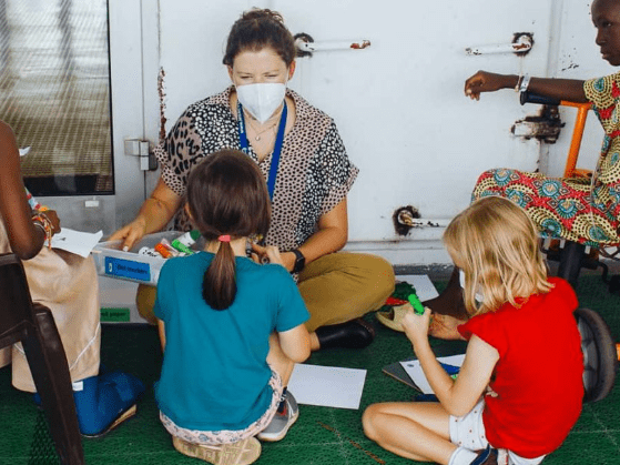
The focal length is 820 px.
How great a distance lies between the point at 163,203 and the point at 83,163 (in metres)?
0.67

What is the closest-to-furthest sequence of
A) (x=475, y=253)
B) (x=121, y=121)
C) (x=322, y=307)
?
(x=475, y=253), (x=322, y=307), (x=121, y=121)

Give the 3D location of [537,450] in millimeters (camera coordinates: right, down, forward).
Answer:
(550, 526, 1961)

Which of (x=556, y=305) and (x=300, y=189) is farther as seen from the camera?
(x=300, y=189)

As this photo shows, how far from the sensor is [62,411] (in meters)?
1.78

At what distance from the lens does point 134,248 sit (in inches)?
104

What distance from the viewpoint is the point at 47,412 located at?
70.0 inches

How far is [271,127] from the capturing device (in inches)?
104

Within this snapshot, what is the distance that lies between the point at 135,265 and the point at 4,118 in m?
1.13

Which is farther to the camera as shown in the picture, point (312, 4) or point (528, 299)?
point (312, 4)

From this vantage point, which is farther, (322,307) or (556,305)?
(322,307)

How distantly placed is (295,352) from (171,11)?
5.06 ft

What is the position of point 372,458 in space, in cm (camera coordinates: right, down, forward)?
(16, 59, 212)

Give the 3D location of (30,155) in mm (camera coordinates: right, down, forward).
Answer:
(-1066, -292, 3135)

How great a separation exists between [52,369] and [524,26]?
225 cm

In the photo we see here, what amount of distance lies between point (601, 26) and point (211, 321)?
5.09 ft

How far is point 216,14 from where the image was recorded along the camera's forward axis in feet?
9.91

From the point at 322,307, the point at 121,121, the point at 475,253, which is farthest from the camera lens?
the point at 121,121

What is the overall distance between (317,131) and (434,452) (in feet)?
3.68

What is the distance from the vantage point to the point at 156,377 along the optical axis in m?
2.53

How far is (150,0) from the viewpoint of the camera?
9.81 ft

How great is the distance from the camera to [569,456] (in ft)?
7.04

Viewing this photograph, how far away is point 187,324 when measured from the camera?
6.41 feet
